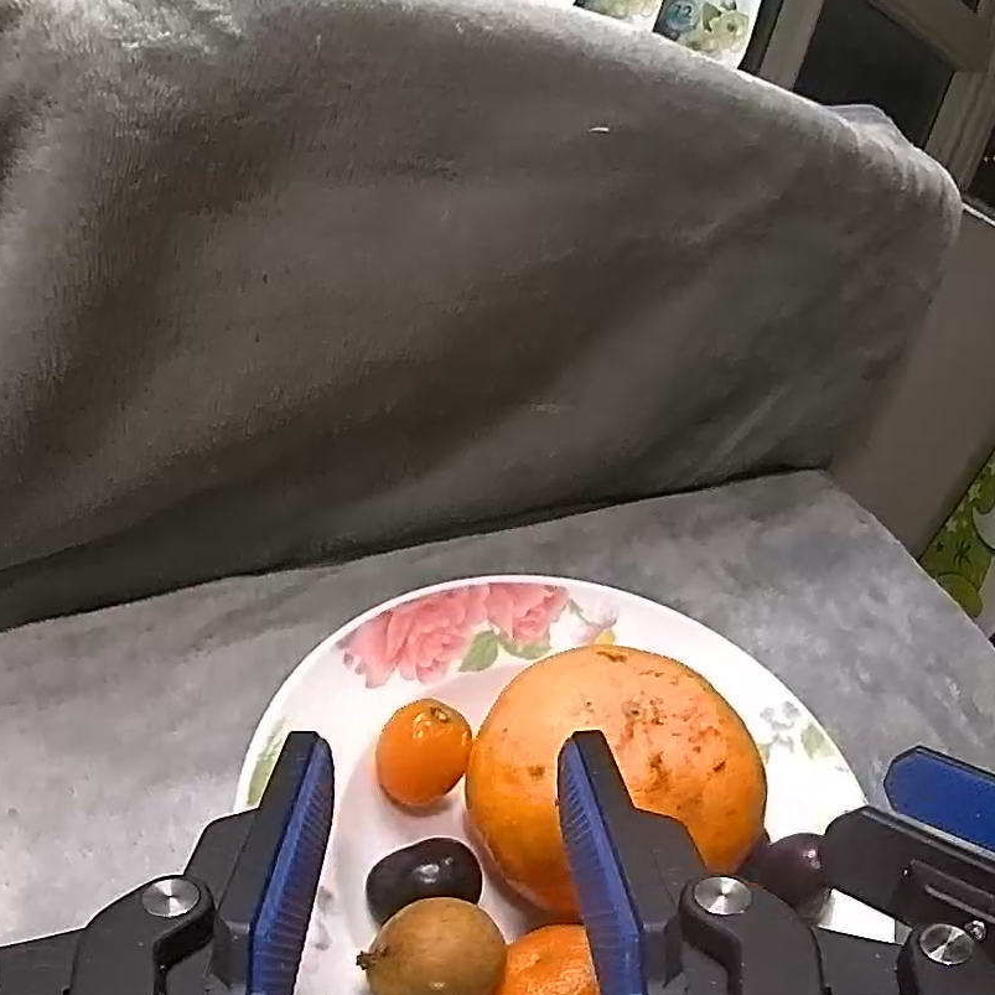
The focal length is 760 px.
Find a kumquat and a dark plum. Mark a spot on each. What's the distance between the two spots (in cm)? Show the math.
Kumquat: at (421, 751), depth: about 18.4 cm
Dark plum: at (421, 877), depth: about 16.4 cm
Difference across the image: about 2.6 cm
Depth difference = 18.4 - 16.4 = 2.0 cm
Distance = sqrt(difference across the image^2 + depth difference^2) = sqrt(2.6^2 + 2.0^2) = 3.3 cm
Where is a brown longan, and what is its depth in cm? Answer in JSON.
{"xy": [438, 958], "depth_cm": 13.6}
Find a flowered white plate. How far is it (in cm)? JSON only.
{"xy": [425, 621], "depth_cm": 21.9}
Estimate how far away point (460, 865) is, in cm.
16.8
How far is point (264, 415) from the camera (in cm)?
20.8
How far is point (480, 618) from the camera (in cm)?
22.8
